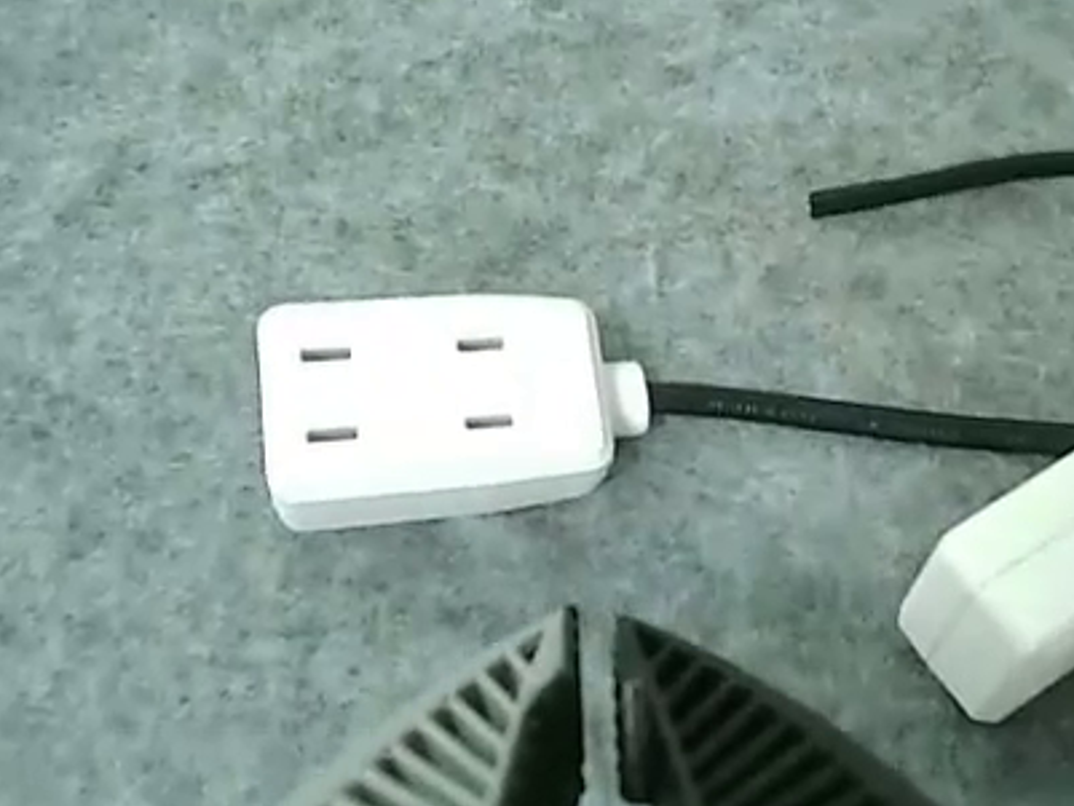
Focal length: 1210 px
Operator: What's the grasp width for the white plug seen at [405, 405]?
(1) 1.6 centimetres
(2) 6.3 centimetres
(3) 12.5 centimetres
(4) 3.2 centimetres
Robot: 4
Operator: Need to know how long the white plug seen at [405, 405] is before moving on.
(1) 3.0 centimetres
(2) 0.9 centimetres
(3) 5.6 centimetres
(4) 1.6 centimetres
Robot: 3
